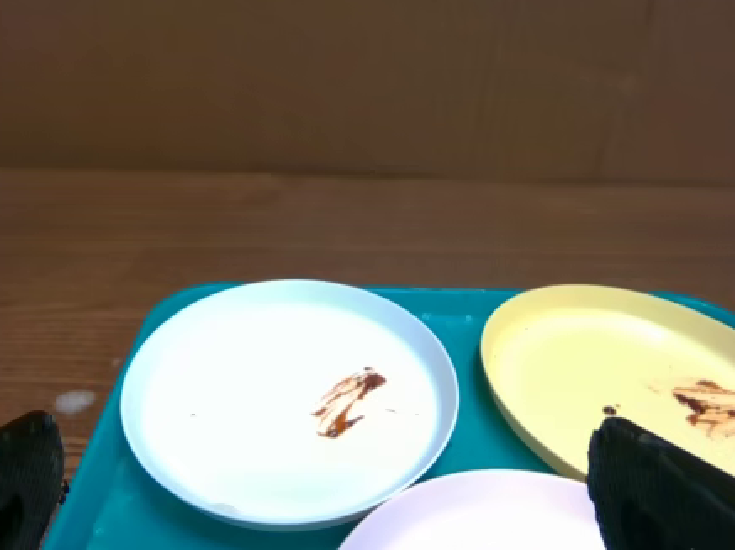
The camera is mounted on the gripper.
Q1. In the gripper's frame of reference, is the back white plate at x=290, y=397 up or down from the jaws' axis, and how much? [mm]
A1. down: 147

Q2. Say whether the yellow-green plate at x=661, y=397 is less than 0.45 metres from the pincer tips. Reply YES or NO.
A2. YES

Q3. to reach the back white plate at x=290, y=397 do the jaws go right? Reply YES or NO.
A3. NO

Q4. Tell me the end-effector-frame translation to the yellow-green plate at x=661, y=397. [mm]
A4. right: 204, down: 153 and forward: 185

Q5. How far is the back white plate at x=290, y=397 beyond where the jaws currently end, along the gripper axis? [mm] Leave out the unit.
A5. 178

